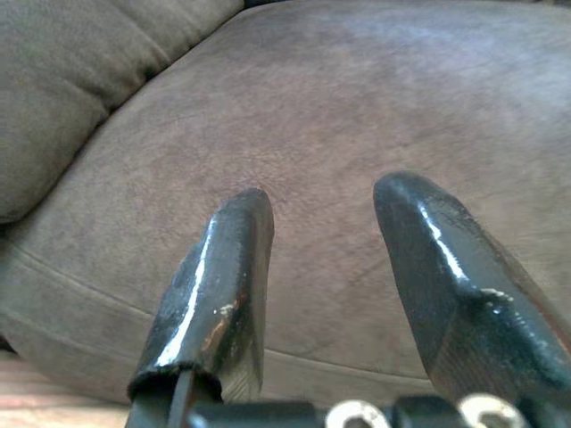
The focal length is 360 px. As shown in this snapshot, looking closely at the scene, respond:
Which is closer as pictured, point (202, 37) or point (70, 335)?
point (70, 335)

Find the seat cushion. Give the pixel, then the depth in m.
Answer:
(356, 116), 0.241 m

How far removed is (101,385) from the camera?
0.244 meters

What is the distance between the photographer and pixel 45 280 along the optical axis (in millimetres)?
218

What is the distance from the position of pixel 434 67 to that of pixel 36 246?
1.003ft

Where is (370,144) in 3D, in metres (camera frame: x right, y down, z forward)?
(0.054, -0.039, 0.224)

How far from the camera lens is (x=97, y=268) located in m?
0.213

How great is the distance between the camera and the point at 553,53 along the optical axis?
0.291m

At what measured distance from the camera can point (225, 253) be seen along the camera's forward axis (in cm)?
6.3

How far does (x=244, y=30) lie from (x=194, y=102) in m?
0.159

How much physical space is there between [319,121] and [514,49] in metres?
0.193

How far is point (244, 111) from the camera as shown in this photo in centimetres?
25.8

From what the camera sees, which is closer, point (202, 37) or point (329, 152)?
point (329, 152)

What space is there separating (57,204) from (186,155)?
0.087 m

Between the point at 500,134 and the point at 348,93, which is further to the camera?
the point at 348,93

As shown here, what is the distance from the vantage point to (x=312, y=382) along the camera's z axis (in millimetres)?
199

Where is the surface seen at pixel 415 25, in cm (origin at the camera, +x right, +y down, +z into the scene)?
(12.9, -17.9, 35.0)

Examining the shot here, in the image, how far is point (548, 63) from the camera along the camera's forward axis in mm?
278
